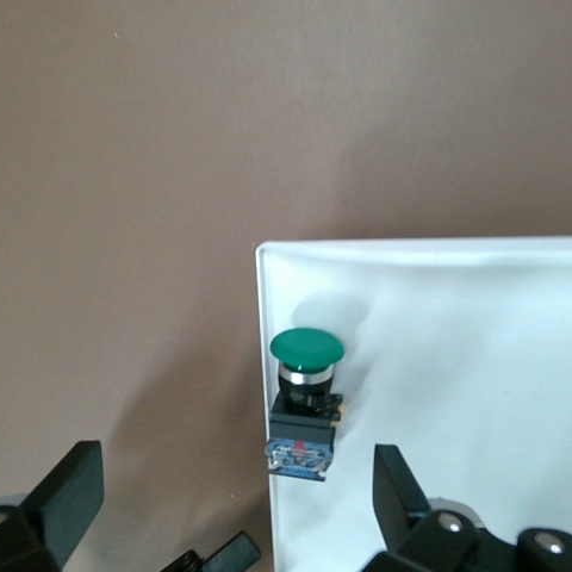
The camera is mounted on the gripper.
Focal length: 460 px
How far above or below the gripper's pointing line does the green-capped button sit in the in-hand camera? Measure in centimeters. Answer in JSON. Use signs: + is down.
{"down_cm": -2}

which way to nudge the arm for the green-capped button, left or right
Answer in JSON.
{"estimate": "right"}

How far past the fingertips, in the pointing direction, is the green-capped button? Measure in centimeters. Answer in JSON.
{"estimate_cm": 7}

